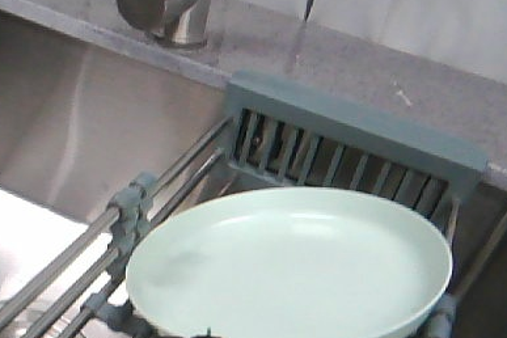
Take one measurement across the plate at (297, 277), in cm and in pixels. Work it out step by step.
Physical size: about 17.4 cm
Opposite edges: (128, 290), (450, 267)
Size in pixels = sqrt((450 - 128)^2 + (290 - 267)^2) = 323 px
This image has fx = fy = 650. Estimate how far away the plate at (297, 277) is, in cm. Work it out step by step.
Depth = focal length * physical size / size in pixels = 650 * 17.4 / 323 = 35.0 cm
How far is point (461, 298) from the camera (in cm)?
44.1
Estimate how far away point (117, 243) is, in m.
0.38
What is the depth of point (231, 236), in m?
0.43
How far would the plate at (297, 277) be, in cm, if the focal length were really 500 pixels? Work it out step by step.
Depth = focal length * physical size / size in pixels = 500 * 17.4 / 323 = 26.9 cm
